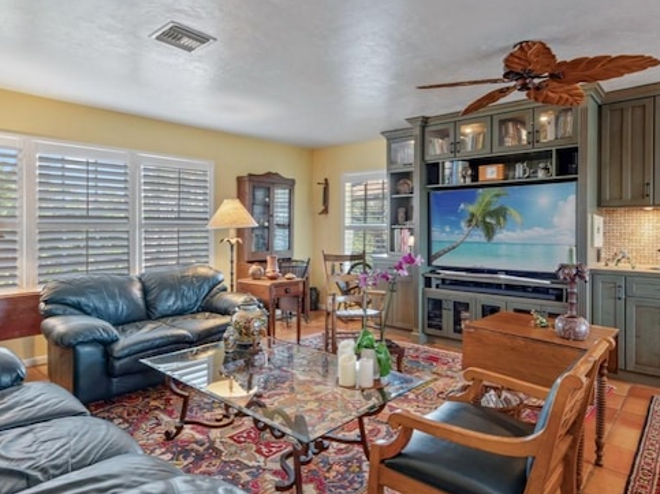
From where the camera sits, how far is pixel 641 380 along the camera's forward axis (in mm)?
3563

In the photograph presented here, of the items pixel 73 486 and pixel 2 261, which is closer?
pixel 73 486

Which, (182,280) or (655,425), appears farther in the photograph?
(182,280)

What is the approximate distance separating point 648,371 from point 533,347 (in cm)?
203

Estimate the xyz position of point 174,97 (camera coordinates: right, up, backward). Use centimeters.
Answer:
(-151, 146, -407)

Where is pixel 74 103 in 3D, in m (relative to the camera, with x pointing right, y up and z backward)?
(-2.59, 1.47, -4.29)

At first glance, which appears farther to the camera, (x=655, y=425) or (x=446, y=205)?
(x=446, y=205)

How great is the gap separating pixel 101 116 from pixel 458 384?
4457mm

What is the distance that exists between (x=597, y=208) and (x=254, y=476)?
3787mm

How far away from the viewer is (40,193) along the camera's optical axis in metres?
4.17

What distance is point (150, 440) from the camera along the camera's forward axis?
265 centimetres

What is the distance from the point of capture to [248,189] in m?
5.64

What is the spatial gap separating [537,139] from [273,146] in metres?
3.68

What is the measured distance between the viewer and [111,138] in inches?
181

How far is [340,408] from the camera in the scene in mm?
2009

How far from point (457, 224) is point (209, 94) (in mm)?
2920

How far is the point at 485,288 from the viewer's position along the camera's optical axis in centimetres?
440

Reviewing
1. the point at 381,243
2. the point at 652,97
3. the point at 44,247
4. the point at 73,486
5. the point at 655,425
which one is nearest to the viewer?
the point at 73,486

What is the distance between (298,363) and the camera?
106 inches

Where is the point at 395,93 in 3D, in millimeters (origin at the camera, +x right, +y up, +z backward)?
(623, 1450, -3860)

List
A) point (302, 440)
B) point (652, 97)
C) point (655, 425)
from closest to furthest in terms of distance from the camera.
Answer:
point (302, 440) < point (655, 425) < point (652, 97)

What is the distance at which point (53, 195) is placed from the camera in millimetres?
4252

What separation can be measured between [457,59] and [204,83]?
2.14 m
